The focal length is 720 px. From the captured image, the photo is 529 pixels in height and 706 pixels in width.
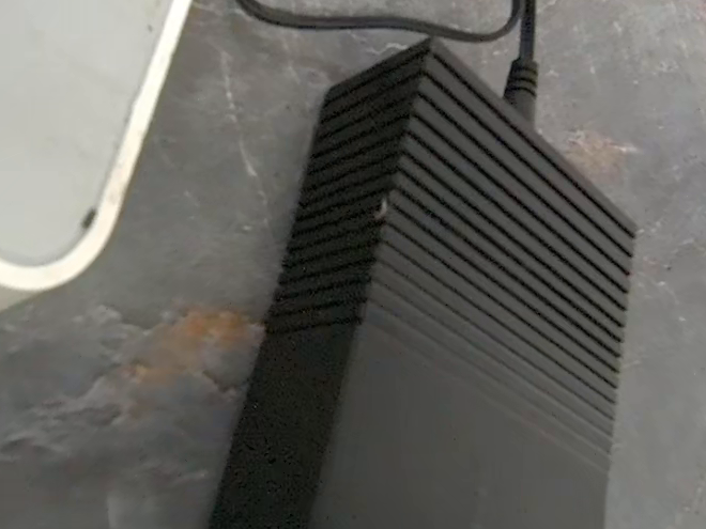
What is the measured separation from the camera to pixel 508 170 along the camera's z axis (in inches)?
5.28

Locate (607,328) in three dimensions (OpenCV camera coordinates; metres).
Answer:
(0.048, 0.011, 0.146)

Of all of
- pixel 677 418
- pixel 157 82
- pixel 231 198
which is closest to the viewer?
pixel 157 82

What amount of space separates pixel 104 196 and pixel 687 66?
0.235 meters

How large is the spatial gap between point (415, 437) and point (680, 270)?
154 millimetres

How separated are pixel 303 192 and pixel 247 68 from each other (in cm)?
2.4

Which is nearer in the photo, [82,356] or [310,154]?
[82,356]

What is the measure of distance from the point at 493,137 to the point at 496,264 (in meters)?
0.022

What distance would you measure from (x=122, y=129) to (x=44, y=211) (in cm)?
1.5

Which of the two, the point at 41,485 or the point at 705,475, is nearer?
the point at 41,485

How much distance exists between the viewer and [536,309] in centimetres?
13.3

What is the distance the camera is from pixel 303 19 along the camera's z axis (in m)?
0.141

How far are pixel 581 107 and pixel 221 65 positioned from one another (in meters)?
0.119

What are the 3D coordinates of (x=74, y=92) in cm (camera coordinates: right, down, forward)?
(-3.4, -2.0, 8.5)

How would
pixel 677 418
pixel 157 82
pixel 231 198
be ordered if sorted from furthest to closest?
pixel 677 418, pixel 231 198, pixel 157 82

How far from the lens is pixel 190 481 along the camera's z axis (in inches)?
4.35

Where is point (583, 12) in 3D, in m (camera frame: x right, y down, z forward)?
(0.066, -0.069, 0.219)

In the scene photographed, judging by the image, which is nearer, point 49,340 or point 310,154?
point 49,340

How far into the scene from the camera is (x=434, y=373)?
0.114 meters

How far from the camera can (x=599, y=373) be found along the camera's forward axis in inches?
5.60

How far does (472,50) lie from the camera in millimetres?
179

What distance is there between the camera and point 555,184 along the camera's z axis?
5.60 inches

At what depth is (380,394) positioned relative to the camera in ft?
0.347
